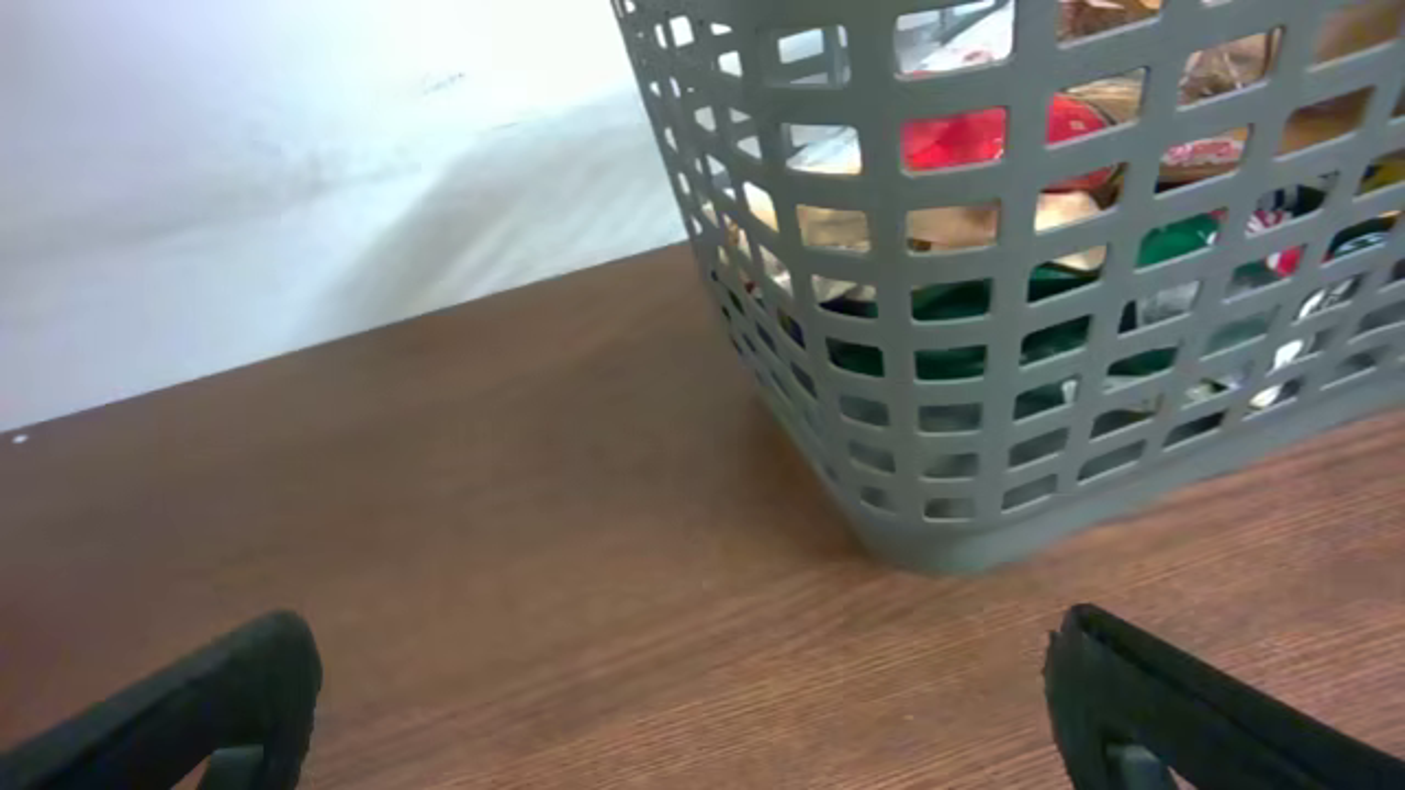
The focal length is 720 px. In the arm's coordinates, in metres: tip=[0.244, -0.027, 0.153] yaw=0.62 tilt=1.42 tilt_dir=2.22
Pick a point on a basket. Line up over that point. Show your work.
Basket: at (997, 413)
Where the gripper would land: below the image
Error right in the image ≈ 0.084 m
Error up in the image ≈ 0.128 m
Image right, in the arm's axes = (cos(yaw), sin(yaw)) = (cos(0.62), sin(0.62)) = (0.814, 0.581)
Image up, in the arm's axes = (-sin(yaw), cos(yaw)) = (-0.581, 0.814)
Move = error right × image right + error up × image up = 0.084 × (0.814, 0.581) + 0.128 × (-0.581, 0.814) = (-0.006, 0.153) m
New position = tip + move = (0.244, -0.027) + (-0.006, 0.153) = (0.238, 0.126) m
Distance to move = √((-0.006)² + 0.153²) = 0.153 m
Lined up before the move (within 0.02 m)? 0.153 ≥ 0.02, so no
